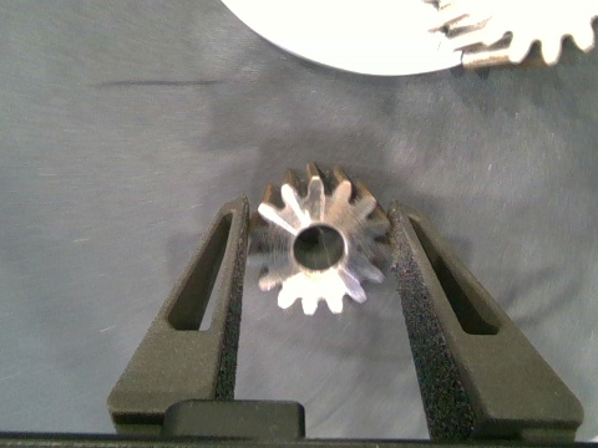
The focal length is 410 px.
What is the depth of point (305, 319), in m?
0.159
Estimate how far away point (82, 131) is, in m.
0.136
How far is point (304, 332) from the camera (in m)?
0.161
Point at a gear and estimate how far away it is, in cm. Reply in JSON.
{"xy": [324, 250], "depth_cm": 12.1}
